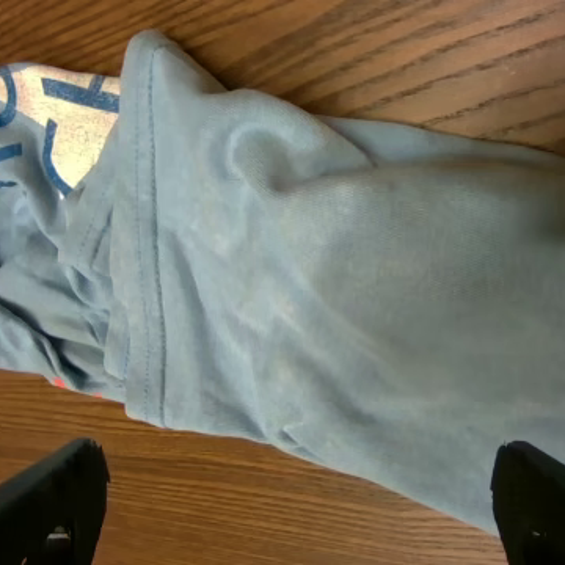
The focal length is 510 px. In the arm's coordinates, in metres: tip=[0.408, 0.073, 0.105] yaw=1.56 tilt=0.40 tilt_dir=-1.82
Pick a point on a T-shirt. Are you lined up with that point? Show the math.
T-shirt: pixel (385, 297)
Where the gripper would land: (402, 297)
Gap right in the image ≈ -0.006 m
Gap up in the image ≈ -0.001 m
Image right, in the arm's axes = (cos(yaw), sin(yaw)) = (cos(1.56), sin(1.56)) = (0.011, 1.000)
Image up, in the arm's axes = (-sin(yaw), cos(yaw)) = (-1.000, 0.011)
Move = gap right × image right + gap up × image up = -0.006 × (0.011, 1.000) + (-0.001) × (-1.000, 0.011) = (0.001, -0.006) m
Target = tip + move = (0.408, 0.073) + (0.001, -0.006) = (0.409, 0.067) m
Length of the move = √(0.001² + (-0.006)²) = 0.006 m
Lined up (within 0.02 m)? 0.006 < 0.02, so yes
